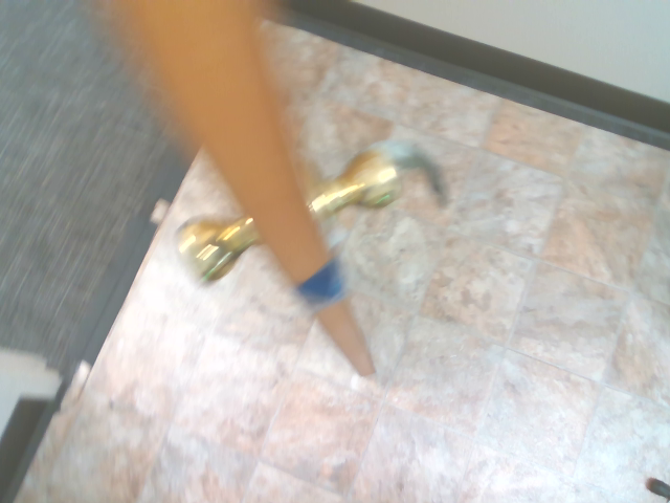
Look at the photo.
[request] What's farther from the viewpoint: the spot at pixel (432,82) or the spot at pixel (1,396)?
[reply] The farther one is the spot at pixel (432,82).
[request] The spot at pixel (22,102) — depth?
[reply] Maybe 1.57m.
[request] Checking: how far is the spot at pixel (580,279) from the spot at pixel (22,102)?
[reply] I get 1.37m.
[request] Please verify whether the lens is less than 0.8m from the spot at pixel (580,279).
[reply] no
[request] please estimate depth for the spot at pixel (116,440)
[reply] Maybe 1.31m.
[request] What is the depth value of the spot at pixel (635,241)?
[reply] Roughly 1.37m.
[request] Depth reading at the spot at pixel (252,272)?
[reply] I'd say 1.38m.
